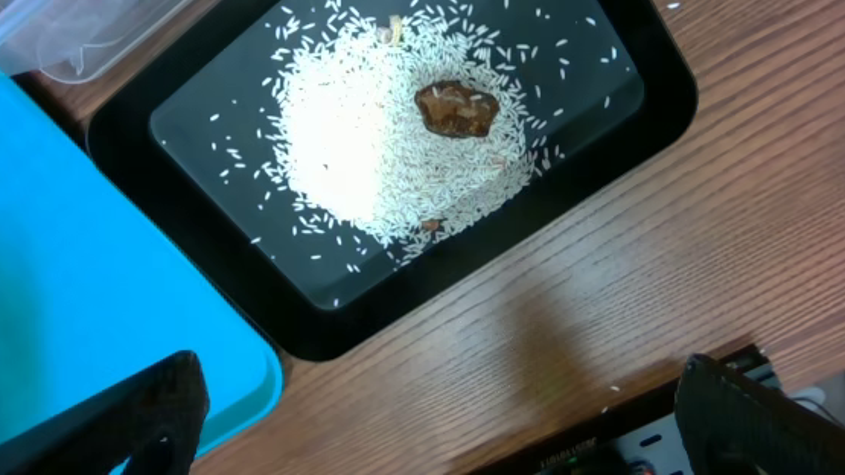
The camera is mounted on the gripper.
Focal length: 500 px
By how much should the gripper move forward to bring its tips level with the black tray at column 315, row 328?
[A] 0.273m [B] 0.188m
[B]

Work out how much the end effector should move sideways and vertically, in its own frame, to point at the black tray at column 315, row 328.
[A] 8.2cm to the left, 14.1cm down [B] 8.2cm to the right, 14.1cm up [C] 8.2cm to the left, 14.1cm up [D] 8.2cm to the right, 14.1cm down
[A]

